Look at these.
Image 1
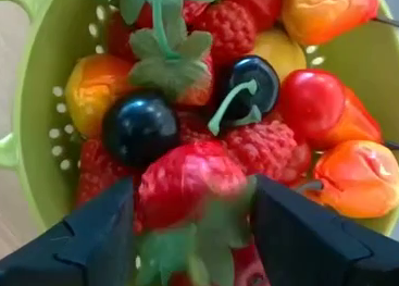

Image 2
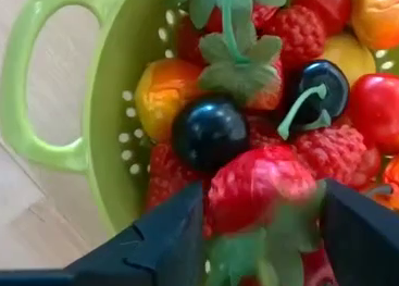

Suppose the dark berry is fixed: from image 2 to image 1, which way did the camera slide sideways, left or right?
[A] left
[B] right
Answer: B
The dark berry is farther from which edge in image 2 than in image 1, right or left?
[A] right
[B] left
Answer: B
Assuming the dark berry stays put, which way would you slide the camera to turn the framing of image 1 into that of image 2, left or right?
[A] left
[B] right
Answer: A
